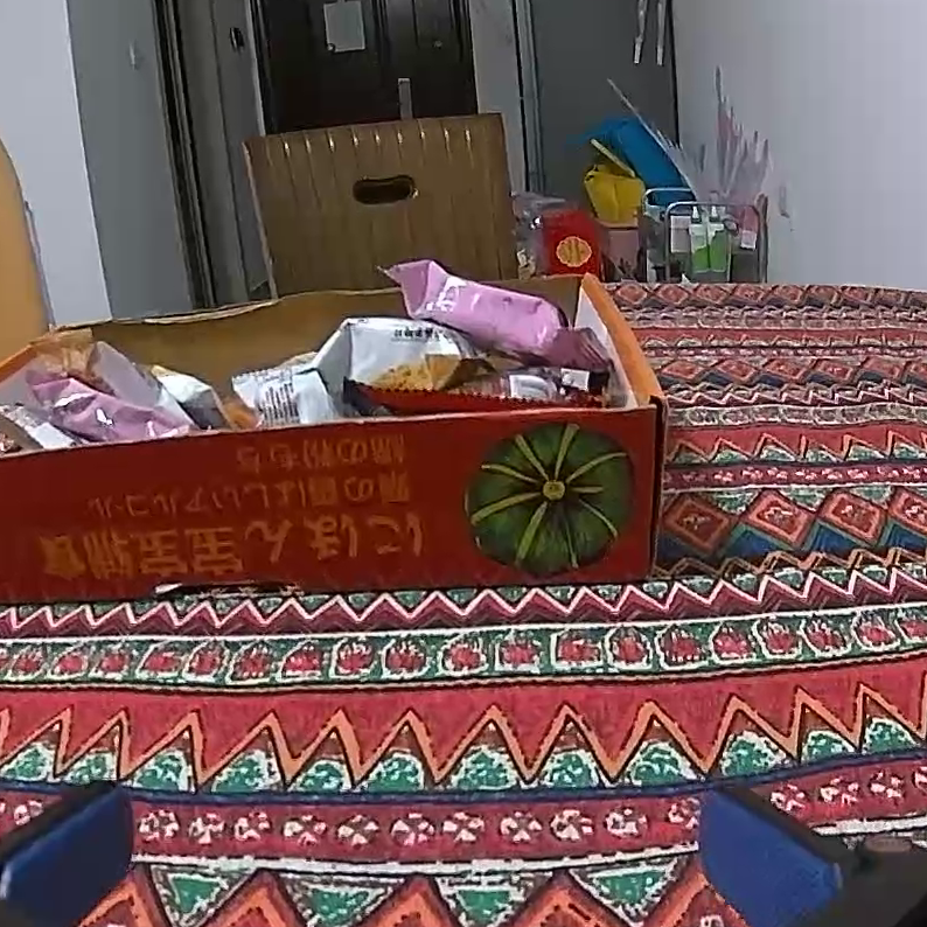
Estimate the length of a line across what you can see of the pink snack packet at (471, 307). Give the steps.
Physical span ~ 9.2 cm
Opposite edges: (392, 280), (606, 354)
Apparent span = sqrt((606 - 392)**2 + (354 - 280)**2) = 226 px
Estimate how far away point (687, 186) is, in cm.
240.8
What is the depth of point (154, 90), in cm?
300.7
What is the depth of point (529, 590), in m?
0.32
